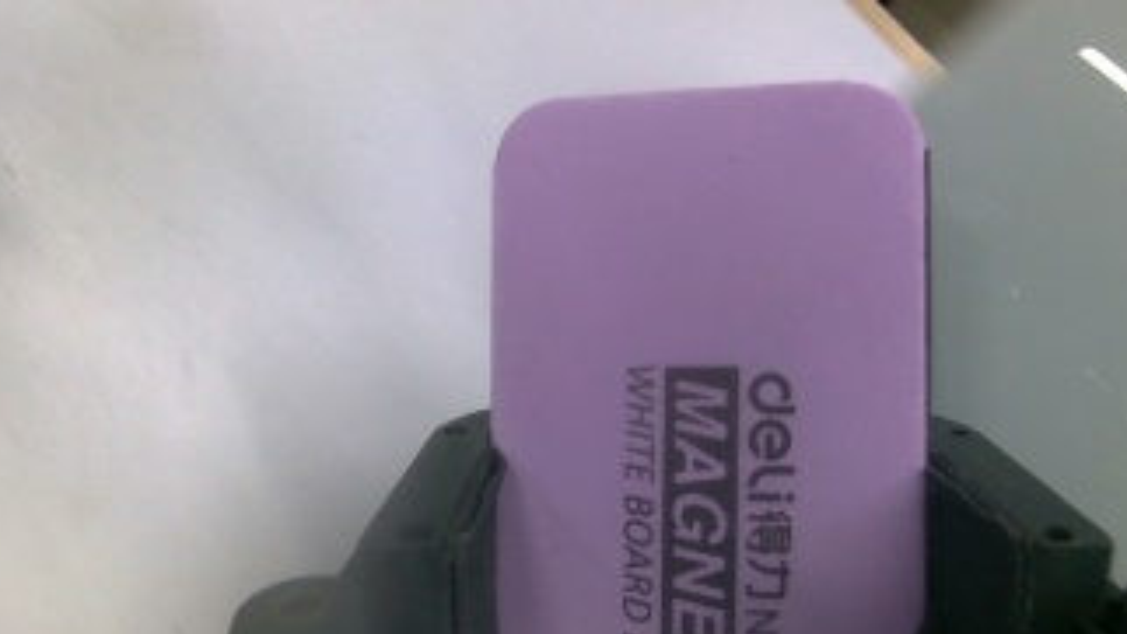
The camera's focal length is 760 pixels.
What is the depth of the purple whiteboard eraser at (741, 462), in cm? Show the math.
True size: about 4.2 cm
Edge pixels: (509, 462), (922, 462)
Apparent size = 922 - 509 = 413 px
Distance from the camera = focal length * true size / apparent size = 760 * 4.2 / 413 = 7.7 cm
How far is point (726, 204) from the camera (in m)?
0.078
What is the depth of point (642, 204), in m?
0.079
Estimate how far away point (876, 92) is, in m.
0.076
